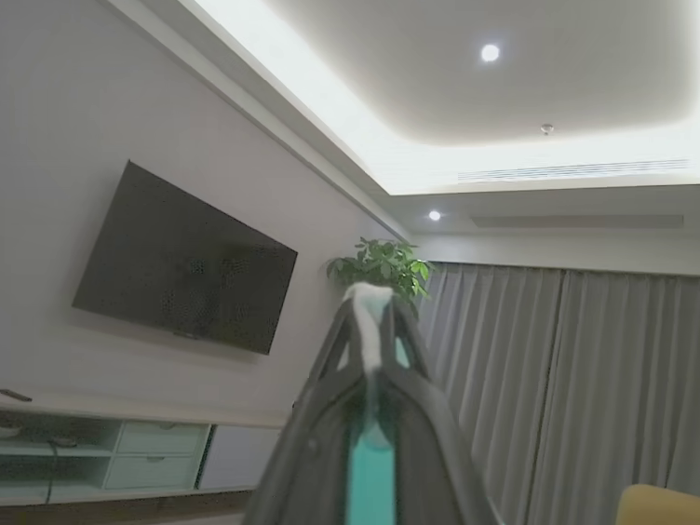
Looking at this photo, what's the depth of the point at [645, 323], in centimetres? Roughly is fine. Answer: Its depth is about 314 cm.
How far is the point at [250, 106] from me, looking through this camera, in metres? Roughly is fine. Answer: Estimated at 2.83 m.
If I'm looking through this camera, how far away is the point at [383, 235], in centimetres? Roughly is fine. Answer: 401 cm or so.
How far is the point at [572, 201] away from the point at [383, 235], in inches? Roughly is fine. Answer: Looks like 61 in.
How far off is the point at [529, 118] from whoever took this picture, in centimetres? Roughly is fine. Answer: Approximately 266 cm.
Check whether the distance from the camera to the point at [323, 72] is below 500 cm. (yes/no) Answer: Yes.
